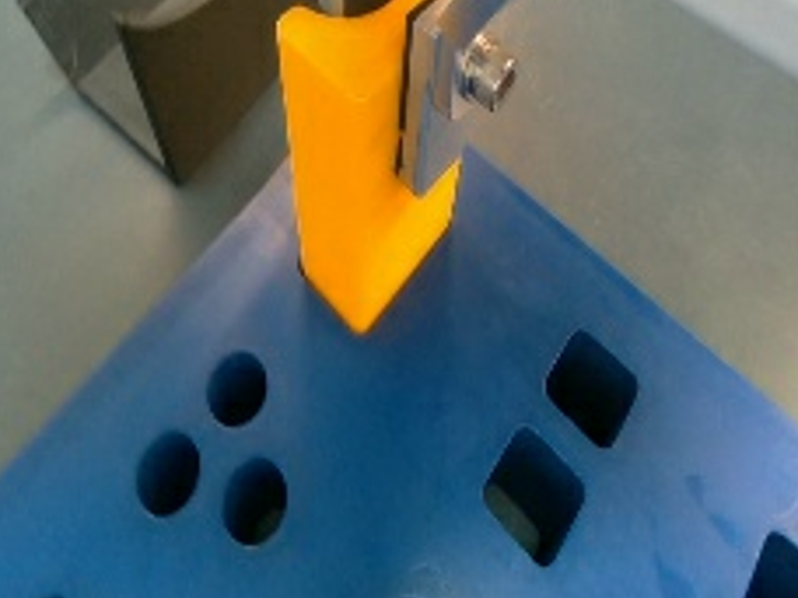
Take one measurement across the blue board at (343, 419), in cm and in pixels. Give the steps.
Real size: about 22.1 cm
Edge pixels: (57, 419), (785, 419)
Apparent size = 785 - 57 = 728 px
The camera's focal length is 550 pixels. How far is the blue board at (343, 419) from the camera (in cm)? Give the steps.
Depth = focal length * real size / apparent size = 550 * 22.1 / 728 = 16.7 cm
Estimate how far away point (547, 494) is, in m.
0.177
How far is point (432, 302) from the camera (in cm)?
18.2
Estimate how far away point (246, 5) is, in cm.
25.5
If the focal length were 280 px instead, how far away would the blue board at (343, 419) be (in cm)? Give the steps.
Depth = focal length * real size / apparent size = 280 * 22.1 / 728 = 8.5 cm
